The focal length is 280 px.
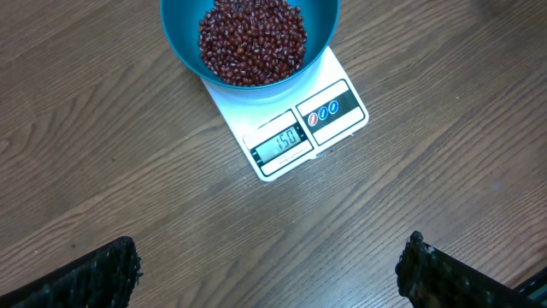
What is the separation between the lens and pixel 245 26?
30.0 cm

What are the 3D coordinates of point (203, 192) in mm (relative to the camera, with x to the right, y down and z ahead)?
(-87, 46, 345)

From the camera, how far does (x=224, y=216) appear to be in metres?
0.342

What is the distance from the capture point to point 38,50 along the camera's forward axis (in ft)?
1.185

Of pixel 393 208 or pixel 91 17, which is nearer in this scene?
pixel 393 208

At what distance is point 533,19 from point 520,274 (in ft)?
1.061

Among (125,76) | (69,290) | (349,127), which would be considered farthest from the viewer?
(125,76)

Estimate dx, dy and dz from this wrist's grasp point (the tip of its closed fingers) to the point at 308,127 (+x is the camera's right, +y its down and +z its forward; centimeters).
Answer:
(4.2, -6.6, 23.7)

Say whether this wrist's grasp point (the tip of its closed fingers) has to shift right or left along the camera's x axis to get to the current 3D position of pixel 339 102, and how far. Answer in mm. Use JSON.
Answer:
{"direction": "right", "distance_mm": 79}

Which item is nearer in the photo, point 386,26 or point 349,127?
point 349,127

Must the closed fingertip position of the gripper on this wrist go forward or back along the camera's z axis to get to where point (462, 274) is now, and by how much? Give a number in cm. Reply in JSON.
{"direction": "back", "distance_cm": 2.6}

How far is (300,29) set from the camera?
31.3cm

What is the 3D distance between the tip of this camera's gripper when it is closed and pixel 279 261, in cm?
26.1

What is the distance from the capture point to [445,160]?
0.345 m

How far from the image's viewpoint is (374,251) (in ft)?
1.108

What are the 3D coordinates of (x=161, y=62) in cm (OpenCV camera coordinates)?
(-14.7, -12.0, 35.8)

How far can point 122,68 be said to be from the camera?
0.358m

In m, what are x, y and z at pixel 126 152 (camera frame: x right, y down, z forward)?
(-0.186, -0.003, 0.349)

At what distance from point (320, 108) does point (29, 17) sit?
402 millimetres

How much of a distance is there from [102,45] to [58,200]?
20.7 cm

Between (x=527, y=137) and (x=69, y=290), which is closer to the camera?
(x=69, y=290)

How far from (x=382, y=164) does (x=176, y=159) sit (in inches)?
10.14

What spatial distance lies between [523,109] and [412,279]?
15.14 inches

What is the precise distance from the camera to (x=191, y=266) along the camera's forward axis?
0.338 meters

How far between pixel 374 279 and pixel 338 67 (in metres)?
0.260

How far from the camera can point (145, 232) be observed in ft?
1.120

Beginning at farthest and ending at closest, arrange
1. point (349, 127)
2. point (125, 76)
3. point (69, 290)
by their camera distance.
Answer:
point (125, 76), point (349, 127), point (69, 290)
